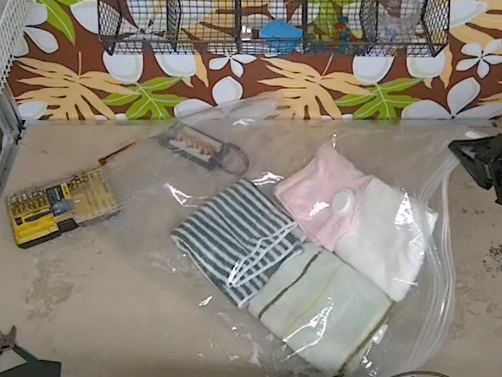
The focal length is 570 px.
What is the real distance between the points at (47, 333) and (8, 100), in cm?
54.3
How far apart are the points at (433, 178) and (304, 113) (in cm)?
48.3
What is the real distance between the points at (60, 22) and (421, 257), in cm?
77.8
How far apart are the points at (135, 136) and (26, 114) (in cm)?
27.0
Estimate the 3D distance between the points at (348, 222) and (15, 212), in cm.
60.7
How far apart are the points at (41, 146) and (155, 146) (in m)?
0.25
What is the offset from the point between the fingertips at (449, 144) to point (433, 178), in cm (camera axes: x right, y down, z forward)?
-3.2, 5.1, -2.4
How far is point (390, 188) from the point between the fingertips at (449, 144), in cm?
12.3
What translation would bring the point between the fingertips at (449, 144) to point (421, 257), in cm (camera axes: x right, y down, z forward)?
-3.8, 16.9, 1.7
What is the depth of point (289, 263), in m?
0.98
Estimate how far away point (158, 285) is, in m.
0.99
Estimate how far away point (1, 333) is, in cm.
93.1
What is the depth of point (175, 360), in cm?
90.5
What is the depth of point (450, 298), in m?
0.84
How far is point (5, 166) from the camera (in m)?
1.23
